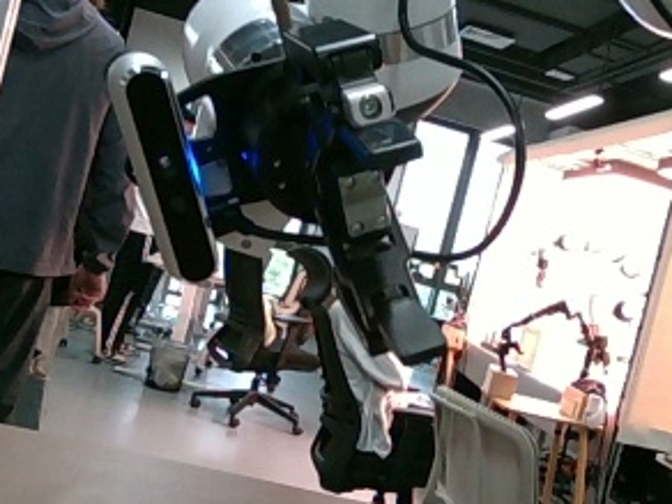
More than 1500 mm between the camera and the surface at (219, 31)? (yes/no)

no

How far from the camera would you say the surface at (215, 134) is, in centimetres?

approx. 45 cm

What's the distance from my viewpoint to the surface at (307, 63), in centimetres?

approx. 43 cm

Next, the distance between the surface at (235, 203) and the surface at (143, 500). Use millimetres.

approx. 796 mm

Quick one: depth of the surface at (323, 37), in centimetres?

approx. 43 cm

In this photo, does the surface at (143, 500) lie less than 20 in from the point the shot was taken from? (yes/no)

no

